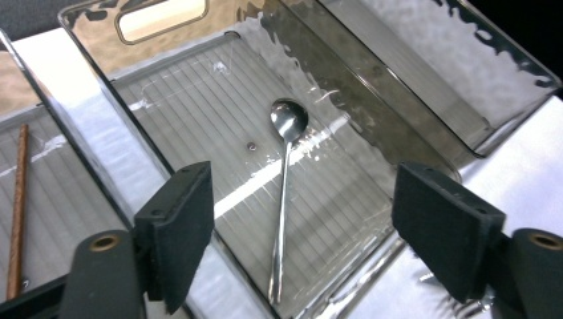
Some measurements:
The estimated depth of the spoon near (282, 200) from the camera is 9.6 inches.
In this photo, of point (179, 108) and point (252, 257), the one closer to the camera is point (252, 257).
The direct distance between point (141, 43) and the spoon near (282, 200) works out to 7.4 inches.
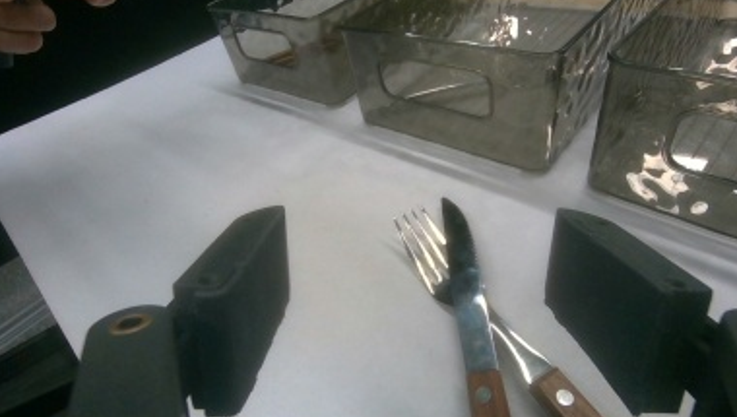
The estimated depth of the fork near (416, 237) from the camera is 9.3 inches.
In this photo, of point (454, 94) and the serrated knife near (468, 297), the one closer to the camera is the serrated knife near (468, 297).
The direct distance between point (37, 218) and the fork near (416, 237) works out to 11.5 inches.
